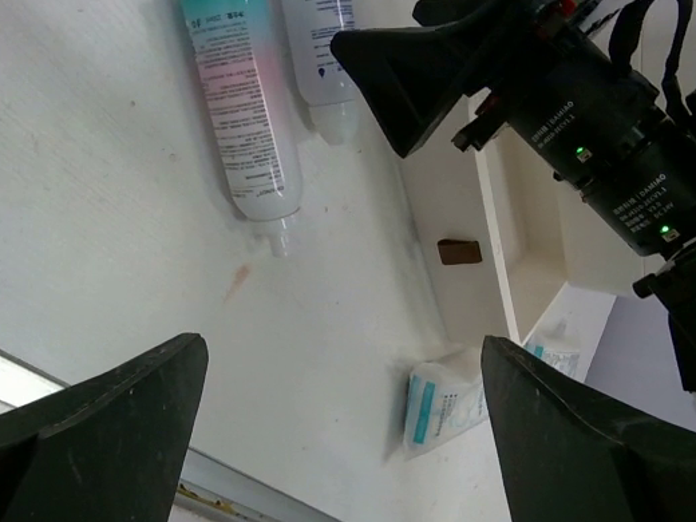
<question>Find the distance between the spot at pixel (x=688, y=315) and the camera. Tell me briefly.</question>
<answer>The depth is 240 millimetres.</answer>
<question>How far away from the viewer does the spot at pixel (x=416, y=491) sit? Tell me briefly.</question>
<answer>About 541 millimetres from the camera.</answer>
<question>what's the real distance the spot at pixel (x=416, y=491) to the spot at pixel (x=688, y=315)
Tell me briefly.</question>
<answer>Roughly 382 millimetres.</answer>
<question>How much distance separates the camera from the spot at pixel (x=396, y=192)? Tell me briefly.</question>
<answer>Close to 450 millimetres.</answer>
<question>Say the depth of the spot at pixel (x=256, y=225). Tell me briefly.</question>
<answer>I'd estimate 325 millimetres.</answer>
